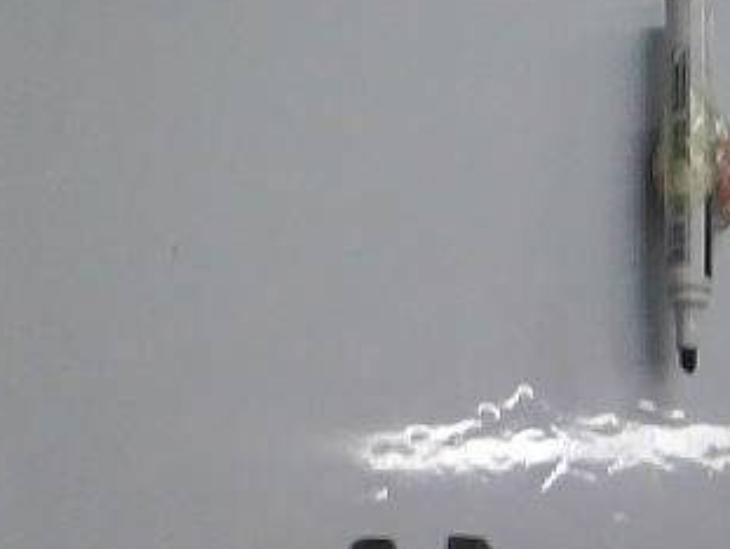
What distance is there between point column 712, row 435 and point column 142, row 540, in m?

They're about 0.185 m apart.

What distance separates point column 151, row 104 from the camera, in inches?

Around 15.1 in.

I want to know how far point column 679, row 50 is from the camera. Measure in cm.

Depth: 37.9 cm.

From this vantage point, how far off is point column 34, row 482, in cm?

35.9 cm or so.

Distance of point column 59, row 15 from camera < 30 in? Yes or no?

yes

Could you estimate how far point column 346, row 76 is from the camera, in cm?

38.9 cm from the camera.

